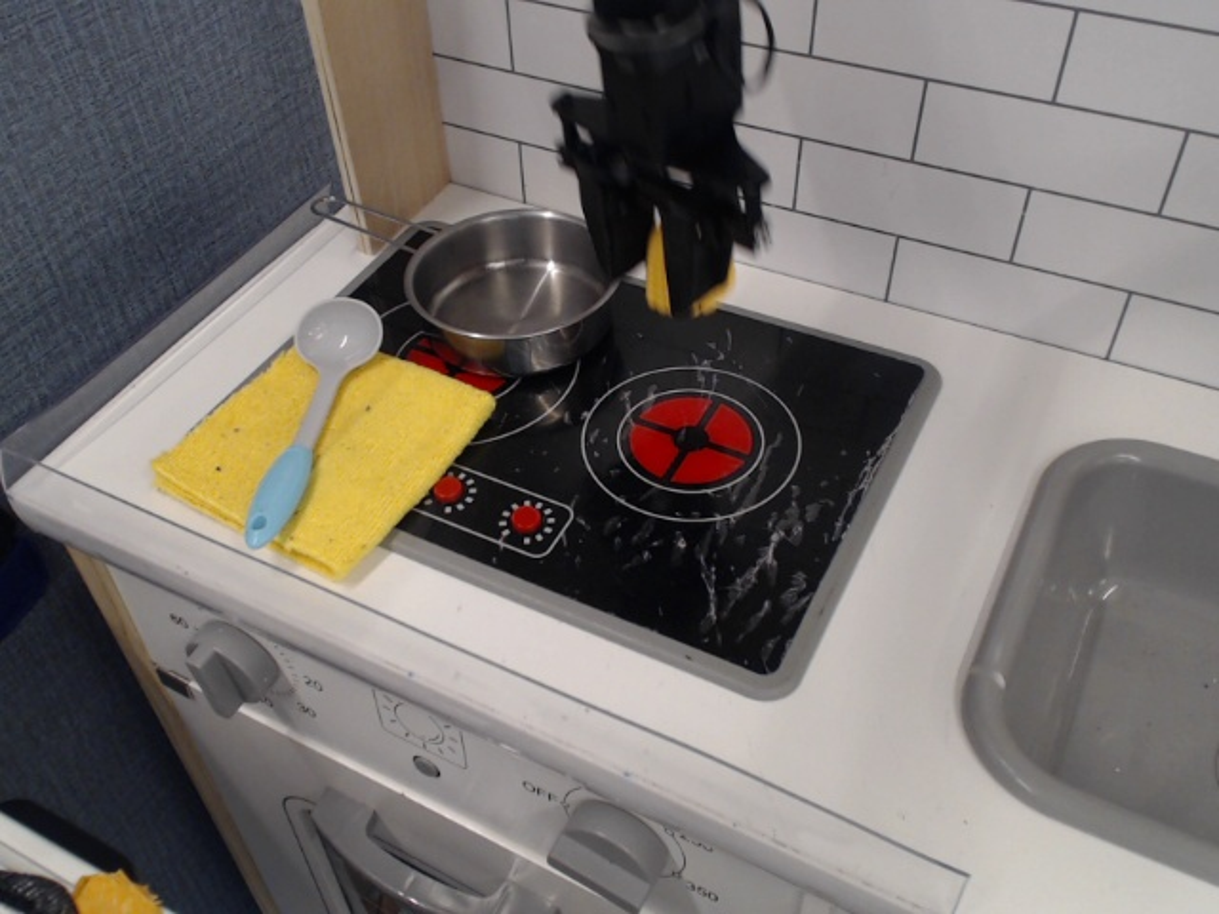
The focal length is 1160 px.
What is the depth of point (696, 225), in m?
0.41
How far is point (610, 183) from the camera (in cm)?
44.3
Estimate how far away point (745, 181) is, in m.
0.39
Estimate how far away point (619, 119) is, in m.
0.41
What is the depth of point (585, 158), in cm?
44.4
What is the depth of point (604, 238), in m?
0.46
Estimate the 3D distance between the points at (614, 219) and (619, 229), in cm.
0.6
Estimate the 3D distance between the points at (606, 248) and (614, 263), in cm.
0.9
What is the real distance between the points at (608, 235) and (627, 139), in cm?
4.9
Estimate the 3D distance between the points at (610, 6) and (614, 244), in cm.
10.4
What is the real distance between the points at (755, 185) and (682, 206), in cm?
3.2
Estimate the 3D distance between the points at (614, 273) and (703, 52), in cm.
10.1
